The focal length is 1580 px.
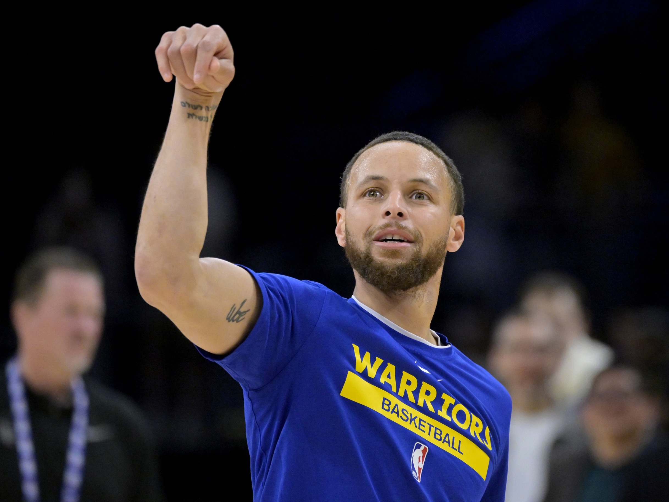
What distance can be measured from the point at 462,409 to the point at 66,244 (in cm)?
1098

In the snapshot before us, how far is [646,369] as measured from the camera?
10263 mm

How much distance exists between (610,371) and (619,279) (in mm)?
6796

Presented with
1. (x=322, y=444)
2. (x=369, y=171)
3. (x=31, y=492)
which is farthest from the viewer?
(x=31, y=492)

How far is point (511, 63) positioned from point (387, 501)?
17272mm

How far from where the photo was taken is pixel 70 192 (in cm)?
1604

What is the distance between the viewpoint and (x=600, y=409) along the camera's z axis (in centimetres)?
982

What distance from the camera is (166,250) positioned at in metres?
3.64

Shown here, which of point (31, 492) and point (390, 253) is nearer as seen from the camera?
point (390, 253)

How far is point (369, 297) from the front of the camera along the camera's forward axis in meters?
5.07

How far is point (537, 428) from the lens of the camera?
11326mm

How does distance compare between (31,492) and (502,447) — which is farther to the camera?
(31,492)

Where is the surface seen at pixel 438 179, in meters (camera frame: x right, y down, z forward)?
(0.35, -0.24, 5.25)

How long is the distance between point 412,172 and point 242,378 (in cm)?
119

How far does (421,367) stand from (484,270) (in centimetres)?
1253

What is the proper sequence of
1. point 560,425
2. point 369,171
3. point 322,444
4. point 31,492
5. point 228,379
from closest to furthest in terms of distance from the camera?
point 322,444 < point 369,171 < point 31,492 < point 560,425 < point 228,379

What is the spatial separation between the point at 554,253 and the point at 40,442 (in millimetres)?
8648

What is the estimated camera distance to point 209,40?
3.70m

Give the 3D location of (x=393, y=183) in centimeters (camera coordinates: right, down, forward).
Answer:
(19, -22, 503)

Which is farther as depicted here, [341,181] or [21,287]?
[21,287]

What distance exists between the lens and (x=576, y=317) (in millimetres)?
12974

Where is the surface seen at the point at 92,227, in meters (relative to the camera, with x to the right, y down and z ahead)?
(-2.43, -0.24, 15.86)

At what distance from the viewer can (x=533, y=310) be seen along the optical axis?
42.8 ft
